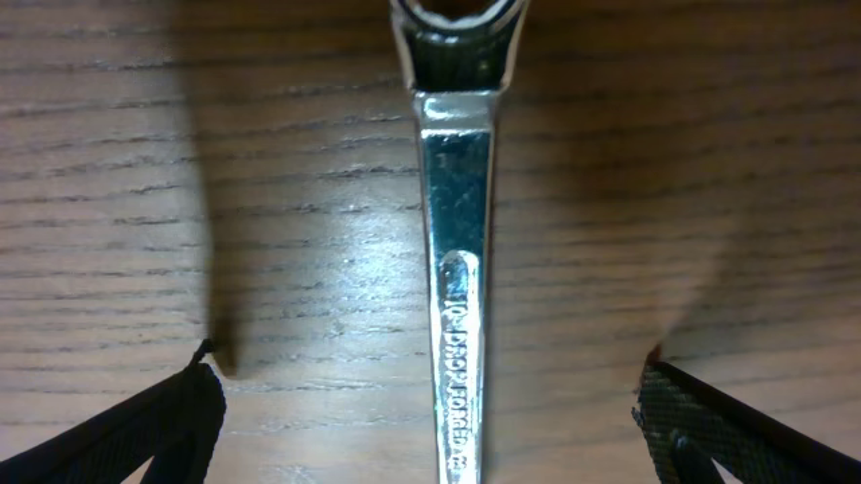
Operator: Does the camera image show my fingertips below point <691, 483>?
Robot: No.
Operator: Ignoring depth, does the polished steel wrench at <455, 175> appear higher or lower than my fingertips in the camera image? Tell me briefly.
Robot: In the camera image, the polished steel wrench at <455, 175> appears higher than the fingertips.
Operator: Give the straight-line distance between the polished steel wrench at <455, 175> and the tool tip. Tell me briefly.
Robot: Around 5.3 cm to the polished steel wrench at <455, 175>.
